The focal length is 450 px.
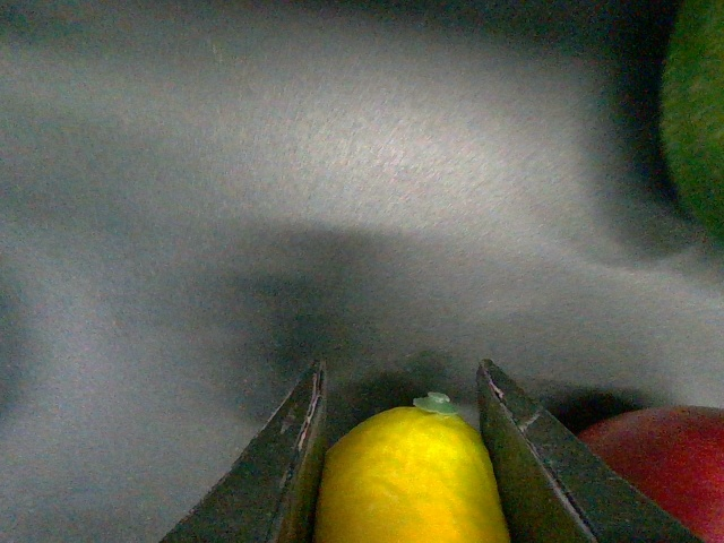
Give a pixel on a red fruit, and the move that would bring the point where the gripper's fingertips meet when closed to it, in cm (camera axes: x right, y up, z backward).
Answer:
(668, 465), offset (5.1, -1.4, 1.5)

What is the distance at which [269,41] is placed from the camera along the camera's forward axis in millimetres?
123

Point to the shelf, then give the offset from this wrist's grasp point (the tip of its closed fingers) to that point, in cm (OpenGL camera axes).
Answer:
(341,169), offset (-1.4, 5.3, -2.7)

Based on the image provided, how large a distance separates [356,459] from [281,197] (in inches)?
2.96

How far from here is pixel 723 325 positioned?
0.428ft

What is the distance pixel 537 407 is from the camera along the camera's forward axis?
0.266 ft

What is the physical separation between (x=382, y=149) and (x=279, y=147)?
0.095 ft

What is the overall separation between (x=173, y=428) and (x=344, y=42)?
122 mm

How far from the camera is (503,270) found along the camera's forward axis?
13.0 cm

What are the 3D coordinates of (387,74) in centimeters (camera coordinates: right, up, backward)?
(0.7, 5.6, -12.5)

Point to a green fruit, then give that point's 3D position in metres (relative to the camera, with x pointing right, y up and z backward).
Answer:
(700, 112), at (0.071, 0.034, -0.093)

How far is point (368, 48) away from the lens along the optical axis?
12.4 centimetres

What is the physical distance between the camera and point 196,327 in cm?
13.0

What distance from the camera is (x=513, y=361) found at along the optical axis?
0.433 ft

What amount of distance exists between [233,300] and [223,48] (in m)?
0.070

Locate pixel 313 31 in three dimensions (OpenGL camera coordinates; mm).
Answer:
(-13, 68, -123)

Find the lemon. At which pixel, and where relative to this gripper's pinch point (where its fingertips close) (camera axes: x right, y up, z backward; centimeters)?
[410, 481], offset (0.0, -1.2, 2.5)

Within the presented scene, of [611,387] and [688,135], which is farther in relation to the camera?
[611,387]

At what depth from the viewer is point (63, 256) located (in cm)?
12.7
